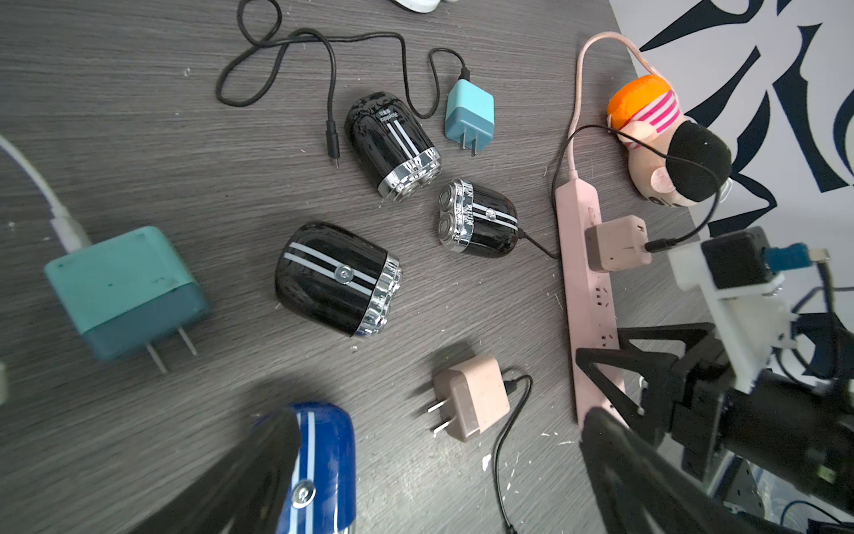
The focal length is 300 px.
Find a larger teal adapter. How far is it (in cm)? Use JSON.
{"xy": [124, 286], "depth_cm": 13.0}
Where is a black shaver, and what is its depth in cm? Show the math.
Location: (481, 221)
Opposite edges: (475, 254), (486, 187)
Size in the image = √((486 − 475)² + (254 − 187)²) = 68 px
Real size ≈ 5.1 cm
Depth = focal length × real size ÷ size in the image = 300 × 5.1 ÷ 68 = 22.5 cm
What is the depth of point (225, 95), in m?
0.19
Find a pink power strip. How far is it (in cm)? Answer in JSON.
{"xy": [586, 286], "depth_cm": 28.8}
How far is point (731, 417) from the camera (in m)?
0.19
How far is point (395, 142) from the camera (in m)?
0.21
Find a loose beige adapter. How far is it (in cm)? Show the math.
Location: (471, 398)
Opposite edges: (440, 414), (501, 378)
Size in the image = √((501 − 440)² + (414 − 378)²) = 71 px
Real size ≈ 5.0 cm
Depth = focal length × real size ÷ size in the image = 300 × 5.0 ÷ 71 = 21.1 cm
